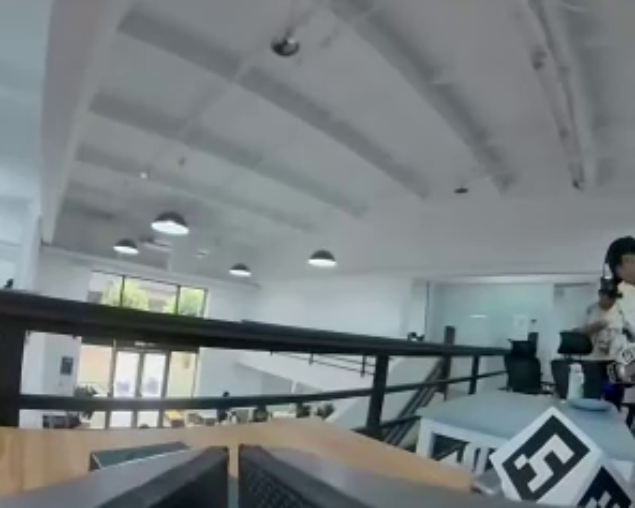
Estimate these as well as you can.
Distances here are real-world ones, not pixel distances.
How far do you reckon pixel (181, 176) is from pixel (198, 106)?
2.0 m

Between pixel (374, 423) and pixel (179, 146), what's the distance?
4.9 m

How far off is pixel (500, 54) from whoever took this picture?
3.0 m

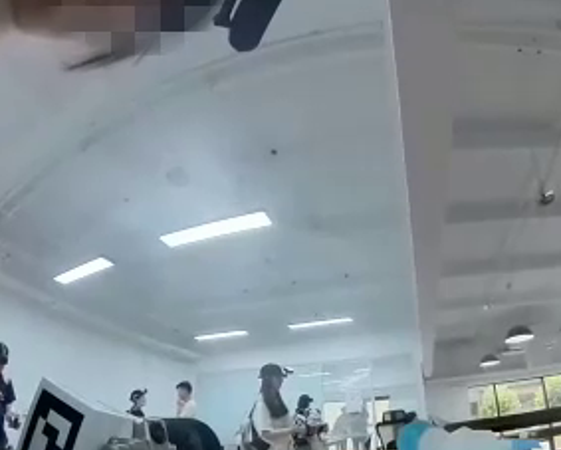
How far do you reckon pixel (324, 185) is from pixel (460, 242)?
2.5 m

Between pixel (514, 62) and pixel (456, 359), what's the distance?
6.8 m

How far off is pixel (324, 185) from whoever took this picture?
3.9 m

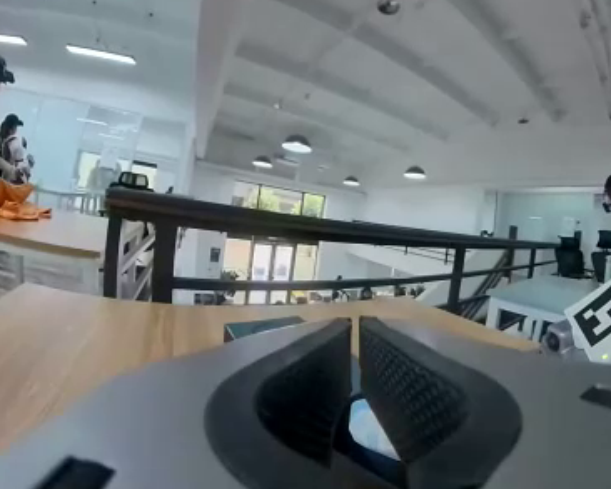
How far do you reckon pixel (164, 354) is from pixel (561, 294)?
1.8 m

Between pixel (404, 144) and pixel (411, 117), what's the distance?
1.3 m

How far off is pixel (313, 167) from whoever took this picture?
7.0 m

